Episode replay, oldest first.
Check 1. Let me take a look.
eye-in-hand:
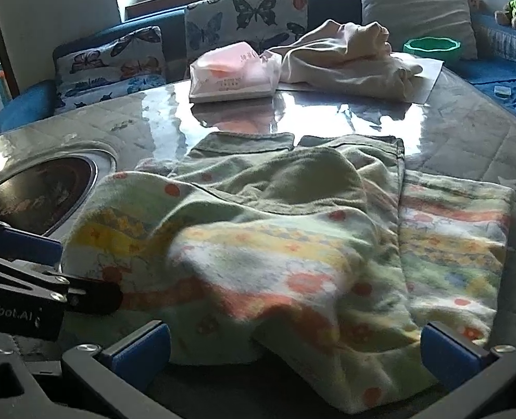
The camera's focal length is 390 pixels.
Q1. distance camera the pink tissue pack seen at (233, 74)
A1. about 20.1 inches

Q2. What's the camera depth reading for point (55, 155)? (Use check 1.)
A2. about 19.9 inches

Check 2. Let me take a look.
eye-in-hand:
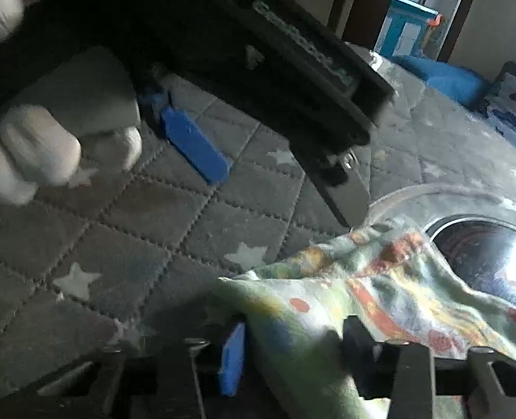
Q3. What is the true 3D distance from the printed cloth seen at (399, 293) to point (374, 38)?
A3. about 112.6 inches

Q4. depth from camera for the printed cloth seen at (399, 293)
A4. about 7.7 inches

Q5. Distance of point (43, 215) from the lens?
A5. about 8.4 inches

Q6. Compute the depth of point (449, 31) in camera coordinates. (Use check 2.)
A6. about 74.6 inches

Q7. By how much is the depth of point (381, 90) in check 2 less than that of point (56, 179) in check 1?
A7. 13.4 inches

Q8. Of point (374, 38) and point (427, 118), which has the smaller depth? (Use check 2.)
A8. point (427, 118)

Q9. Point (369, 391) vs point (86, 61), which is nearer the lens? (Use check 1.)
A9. point (369, 391)

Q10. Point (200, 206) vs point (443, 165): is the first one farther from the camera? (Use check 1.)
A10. no

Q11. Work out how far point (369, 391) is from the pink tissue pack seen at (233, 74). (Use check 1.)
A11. about 18.0 inches

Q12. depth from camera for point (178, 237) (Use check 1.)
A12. about 7.8 inches

